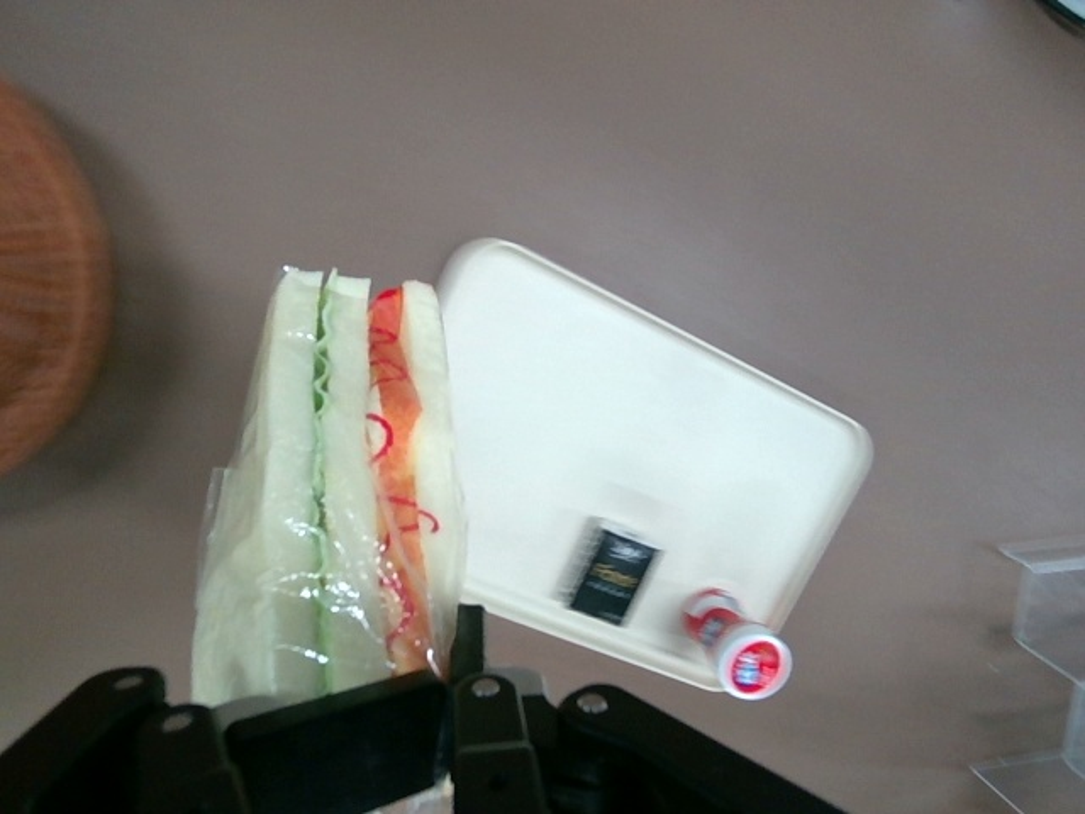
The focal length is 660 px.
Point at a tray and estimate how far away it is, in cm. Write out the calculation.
Position in the image: (678, 426)
Edge pixels: (549, 633), (674, 326)
Size in pixels = √((674 − 549)² + (633 − 326)²) = 331 px
True size ≈ 27.1 cm
Distance from the camera = focal length × true size / size in pixels = 660 × 27.1 / 331 = 54.0 cm
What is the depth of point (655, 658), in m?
0.570
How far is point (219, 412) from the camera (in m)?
0.475
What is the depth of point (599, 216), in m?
0.493
